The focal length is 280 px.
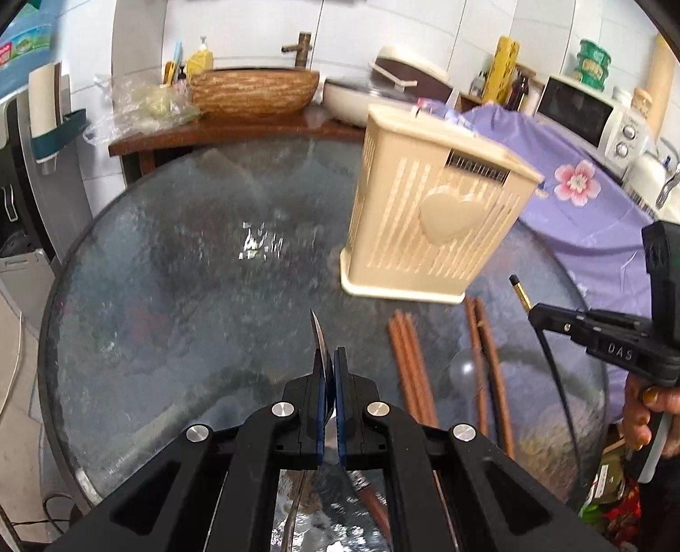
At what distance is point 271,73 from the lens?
1.723 feet

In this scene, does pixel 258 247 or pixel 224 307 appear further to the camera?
pixel 258 247

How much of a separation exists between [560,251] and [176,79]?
1.323 metres

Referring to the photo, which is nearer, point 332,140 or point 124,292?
point 124,292

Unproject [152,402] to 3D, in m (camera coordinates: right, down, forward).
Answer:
(-0.135, 0.091, 0.150)

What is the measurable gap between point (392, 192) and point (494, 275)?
23.2 cm

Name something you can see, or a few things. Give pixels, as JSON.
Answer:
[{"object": "metal spoon", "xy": [320, 346]}]

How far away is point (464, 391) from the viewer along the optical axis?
0.203 m

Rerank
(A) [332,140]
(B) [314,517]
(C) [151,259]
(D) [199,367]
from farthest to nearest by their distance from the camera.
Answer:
1. (A) [332,140]
2. (C) [151,259]
3. (D) [199,367]
4. (B) [314,517]

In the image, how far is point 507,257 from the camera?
37.1 centimetres

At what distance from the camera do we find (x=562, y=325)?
162 mm

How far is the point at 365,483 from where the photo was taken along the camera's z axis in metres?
0.143

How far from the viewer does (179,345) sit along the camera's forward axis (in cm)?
18.8

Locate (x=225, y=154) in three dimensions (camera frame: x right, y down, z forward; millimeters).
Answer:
(-216, -233, 456)

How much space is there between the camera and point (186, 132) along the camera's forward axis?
0.541m

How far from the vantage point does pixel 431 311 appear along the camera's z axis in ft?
0.860

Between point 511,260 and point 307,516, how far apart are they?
41.5 cm

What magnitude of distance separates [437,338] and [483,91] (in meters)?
1.232
